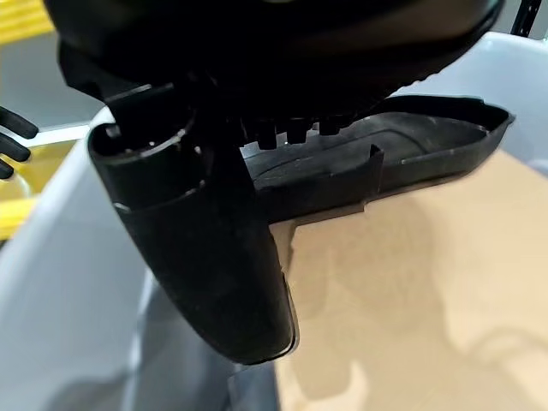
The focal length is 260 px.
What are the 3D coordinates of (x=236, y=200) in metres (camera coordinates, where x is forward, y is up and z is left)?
(0.060, 0.003, 0.009)

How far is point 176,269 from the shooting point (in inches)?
2.44

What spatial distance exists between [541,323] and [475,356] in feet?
0.124

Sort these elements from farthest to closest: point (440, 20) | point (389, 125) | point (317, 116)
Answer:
point (389, 125), point (317, 116), point (440, 20)

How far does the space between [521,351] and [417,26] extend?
0.144m

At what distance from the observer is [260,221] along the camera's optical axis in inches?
2.62

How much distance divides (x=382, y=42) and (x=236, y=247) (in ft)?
0.167

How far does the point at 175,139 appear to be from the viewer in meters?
0.050

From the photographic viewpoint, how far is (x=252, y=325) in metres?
0.073

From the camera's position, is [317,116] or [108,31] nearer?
[108,31]

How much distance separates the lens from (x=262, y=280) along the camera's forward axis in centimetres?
6.8

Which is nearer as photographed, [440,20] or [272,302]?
[440,20]

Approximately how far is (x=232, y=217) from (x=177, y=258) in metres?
0.016

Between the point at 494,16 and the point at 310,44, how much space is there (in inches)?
1.39

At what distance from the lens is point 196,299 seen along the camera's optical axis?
66 millimetres

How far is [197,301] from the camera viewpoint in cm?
6.7

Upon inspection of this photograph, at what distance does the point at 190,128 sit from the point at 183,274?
0.034m

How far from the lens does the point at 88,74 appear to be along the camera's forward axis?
0.168ft

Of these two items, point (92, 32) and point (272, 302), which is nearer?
point (92, 32)

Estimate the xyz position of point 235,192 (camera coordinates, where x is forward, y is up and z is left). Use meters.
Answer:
(0.060, 0.005, 0.009)

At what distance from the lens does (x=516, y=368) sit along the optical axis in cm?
10.9

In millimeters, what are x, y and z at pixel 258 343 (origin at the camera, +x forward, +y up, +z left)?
(75, -38, 4)

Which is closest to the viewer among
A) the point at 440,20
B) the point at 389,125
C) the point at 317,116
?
the point at 440,20
